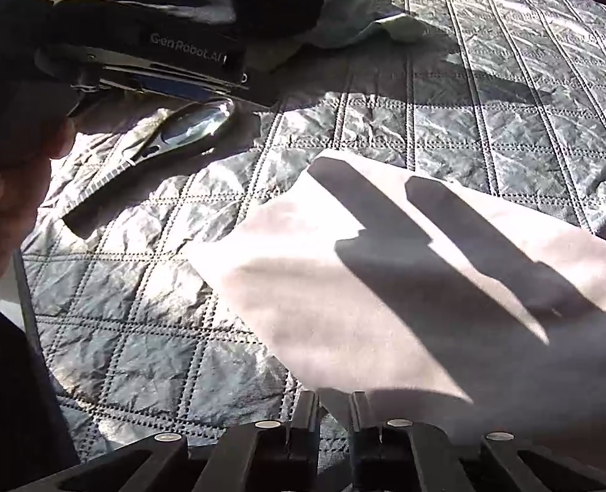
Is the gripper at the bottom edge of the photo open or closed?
Slightly open
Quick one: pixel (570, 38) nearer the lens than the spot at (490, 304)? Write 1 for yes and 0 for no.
0
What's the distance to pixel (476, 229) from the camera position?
197 millimetres
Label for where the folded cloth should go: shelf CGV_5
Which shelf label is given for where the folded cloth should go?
The folded cloth should go to shelf CGV_5.
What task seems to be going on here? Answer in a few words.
Handling or folding a cloth
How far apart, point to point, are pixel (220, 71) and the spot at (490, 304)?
144 millimetres
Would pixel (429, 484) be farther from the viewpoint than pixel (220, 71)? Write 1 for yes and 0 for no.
0
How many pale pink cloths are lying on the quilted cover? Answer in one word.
One
